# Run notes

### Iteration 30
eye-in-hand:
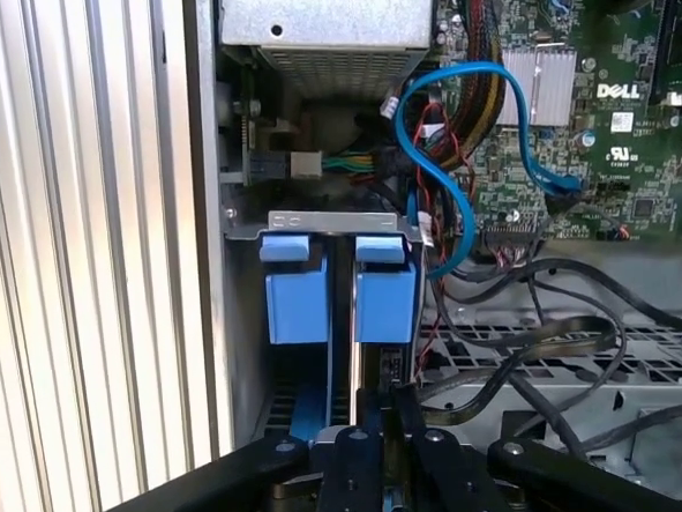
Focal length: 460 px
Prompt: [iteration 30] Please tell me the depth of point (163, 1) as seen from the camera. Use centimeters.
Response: 28.6

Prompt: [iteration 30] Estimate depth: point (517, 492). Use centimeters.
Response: 9.6


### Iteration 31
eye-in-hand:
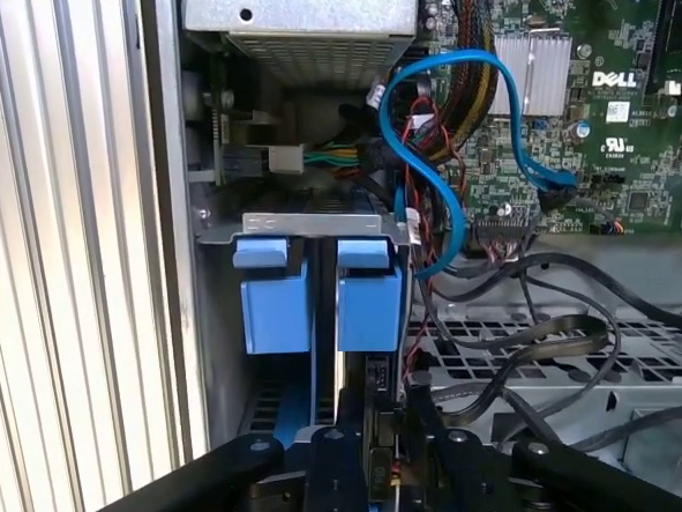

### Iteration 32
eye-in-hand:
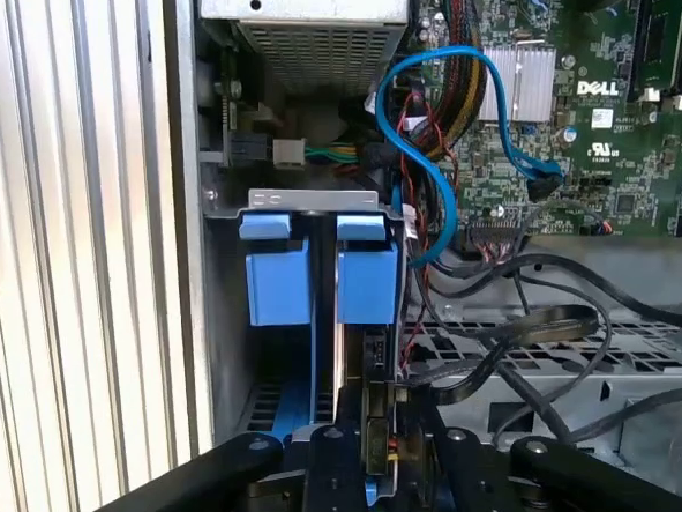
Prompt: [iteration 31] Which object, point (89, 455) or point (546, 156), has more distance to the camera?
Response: point (89, 455)

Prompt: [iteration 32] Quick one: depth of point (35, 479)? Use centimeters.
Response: 33.6

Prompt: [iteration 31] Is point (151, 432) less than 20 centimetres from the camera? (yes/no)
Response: No.

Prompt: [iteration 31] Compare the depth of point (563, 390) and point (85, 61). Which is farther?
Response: point (85, 61)

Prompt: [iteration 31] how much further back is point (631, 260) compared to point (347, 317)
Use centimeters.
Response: 15.7

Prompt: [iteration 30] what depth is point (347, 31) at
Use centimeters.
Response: 13.6

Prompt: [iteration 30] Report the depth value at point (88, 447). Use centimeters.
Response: 34.4

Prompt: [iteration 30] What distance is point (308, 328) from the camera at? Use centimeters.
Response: 16.6

